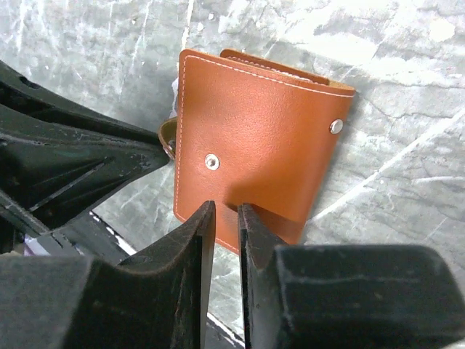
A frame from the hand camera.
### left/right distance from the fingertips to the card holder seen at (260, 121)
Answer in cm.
1.3 cm right

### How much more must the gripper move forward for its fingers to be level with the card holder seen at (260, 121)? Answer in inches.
0.7 in

